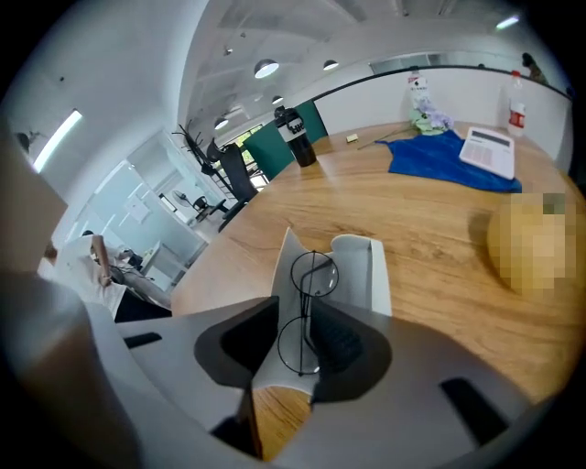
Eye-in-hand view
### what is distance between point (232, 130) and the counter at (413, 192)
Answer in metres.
About 5.925 m, straight-line.

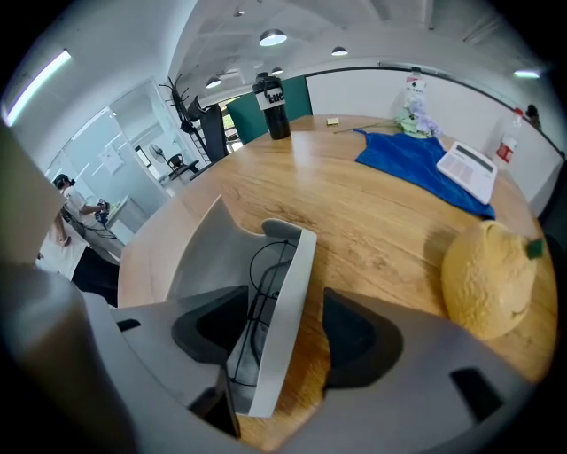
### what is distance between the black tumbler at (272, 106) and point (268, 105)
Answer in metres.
About 0.011 m, straight-line.

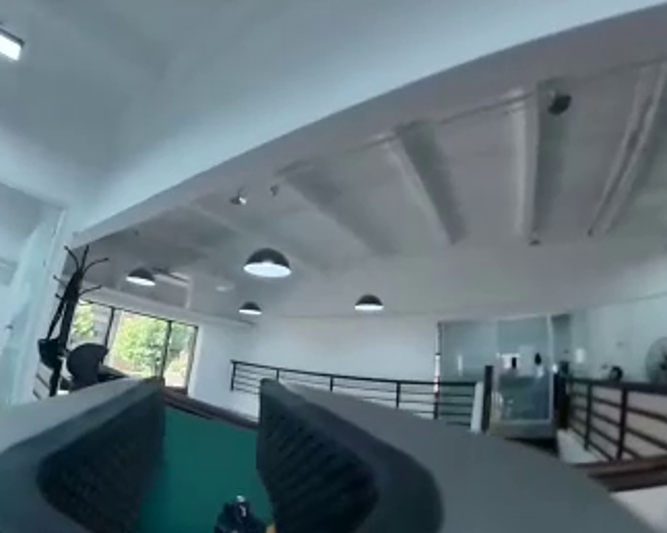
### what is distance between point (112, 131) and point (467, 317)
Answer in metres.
About 5.741 m, straight-line.

